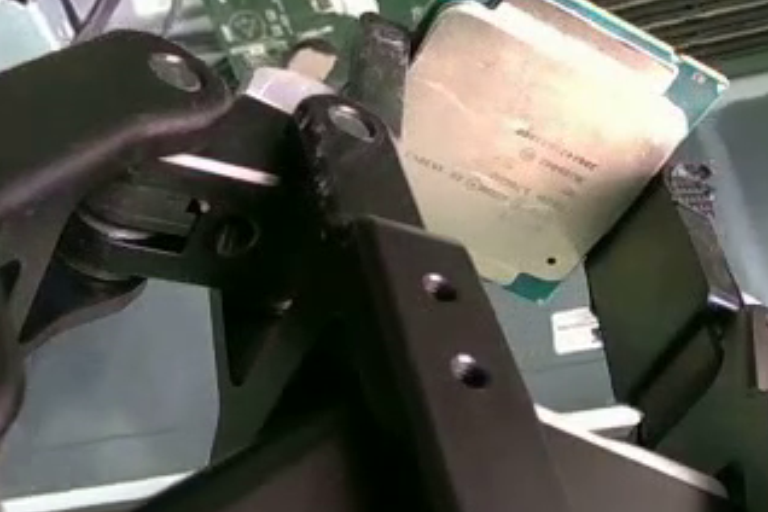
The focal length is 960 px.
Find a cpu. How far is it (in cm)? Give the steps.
Pixel: (542, 155)
Endpoints: (409, 67), (636, 195)
Size in pixels = √((636 − 409)² + (195 − 67)²) = 261 px
True size ≈ 4.2 cm
Distance from the camera = focal length × true size / size in pixels = 960 × 4.2 / 261 = 15.4 cm
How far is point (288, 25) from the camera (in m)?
0.333
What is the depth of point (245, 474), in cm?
6.9
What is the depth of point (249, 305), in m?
0.112
